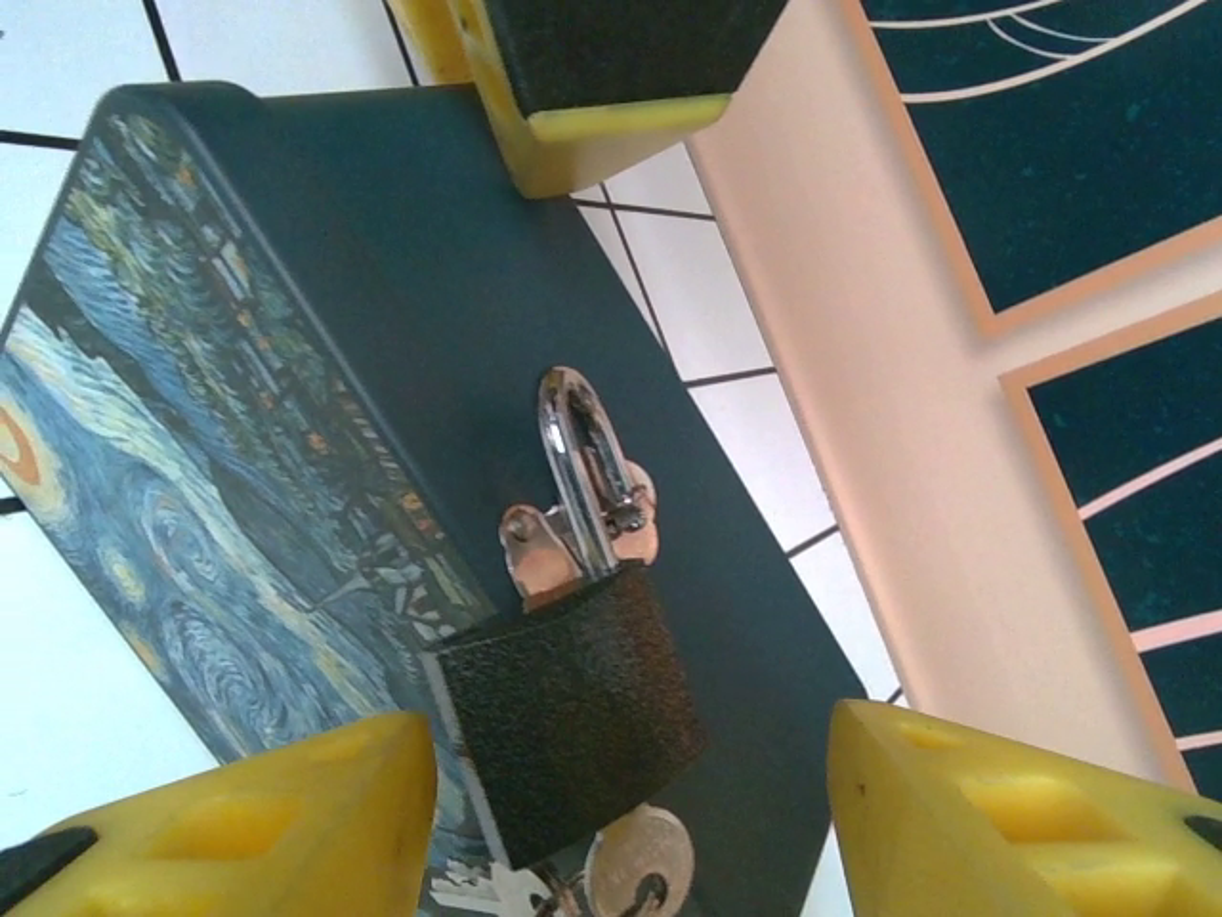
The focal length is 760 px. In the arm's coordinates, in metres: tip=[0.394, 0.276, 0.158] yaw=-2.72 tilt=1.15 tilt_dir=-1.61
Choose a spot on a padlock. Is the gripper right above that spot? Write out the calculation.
Padlock: pixel (566, 705)
Going straight down, the gripper lands at: (611, 747)
Gap right in the image ≈ -0.007 m
Gap up in the image ≈ 0.004 m
Image right, in the arm's axes = (cos(yaw), sin(yaw)) = (cos(-2.72), sin(-2.72)) = (-0.912, -0.409)
Image up, in the arm's axes = (-sin(yaw), cos(yaw)) = (0.409, -0.912)
Move = gap right × image right + gap up × image up = -0.007 × (-0.912, -0.409) + 0.004 × (0.409, -0.912) = (0.008, -0.001) m
New position = tip + move = (0.394, 0.276) + (0.008, -0.001) = (0.402, 0.275) m
Distance to move = √(0.008² + (-0.001)²) = 0.008 m
Lined up (within 0.02 m)? 0.008 < 0.02, so yes
